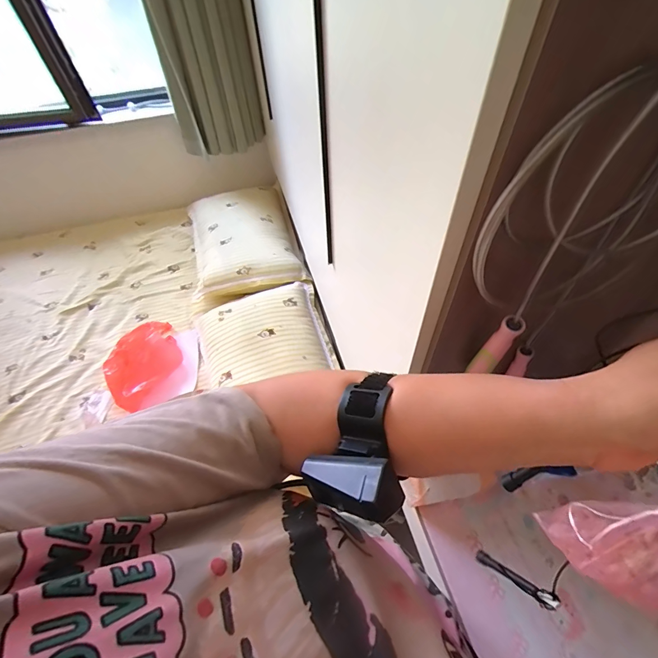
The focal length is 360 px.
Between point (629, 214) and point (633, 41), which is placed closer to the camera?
point (633, 41)

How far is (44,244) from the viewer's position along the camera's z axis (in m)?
1.62

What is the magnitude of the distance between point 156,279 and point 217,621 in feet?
4.63

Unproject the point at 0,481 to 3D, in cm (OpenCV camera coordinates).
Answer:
(-15.7, 7.3, 17.3)

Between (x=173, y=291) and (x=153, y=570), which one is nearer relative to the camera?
(x=153, y=570)

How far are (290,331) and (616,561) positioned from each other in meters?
0.91

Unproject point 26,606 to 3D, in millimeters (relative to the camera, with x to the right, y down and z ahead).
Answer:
(-116, 106, 138)

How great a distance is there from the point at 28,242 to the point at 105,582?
1963mm

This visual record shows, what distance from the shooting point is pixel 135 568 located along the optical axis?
0.17 m

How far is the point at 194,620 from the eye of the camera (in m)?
0.16

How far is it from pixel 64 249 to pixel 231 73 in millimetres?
930

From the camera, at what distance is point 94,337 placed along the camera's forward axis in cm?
126.1

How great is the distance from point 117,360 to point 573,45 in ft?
3.99

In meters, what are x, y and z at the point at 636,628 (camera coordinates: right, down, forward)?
(0.471, 0.458, 0.552)

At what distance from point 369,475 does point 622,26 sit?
0.940ft

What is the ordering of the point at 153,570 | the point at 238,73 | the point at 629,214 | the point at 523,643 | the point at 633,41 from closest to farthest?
1. the point at 153,570
2. the point at 633,41
3. the point at 629,214
4. the point at 523,643
5. the point at 238,73

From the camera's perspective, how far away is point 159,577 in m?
0.17

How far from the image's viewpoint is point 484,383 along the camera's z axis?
23.3 centimetres

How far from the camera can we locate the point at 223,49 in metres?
1.18

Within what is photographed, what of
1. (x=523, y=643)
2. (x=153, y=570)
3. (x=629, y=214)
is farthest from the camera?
(x=523, y=643)

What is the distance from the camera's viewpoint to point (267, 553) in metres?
0.21

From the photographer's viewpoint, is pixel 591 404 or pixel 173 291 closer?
pixel 591 404

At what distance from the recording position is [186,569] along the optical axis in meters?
0.18
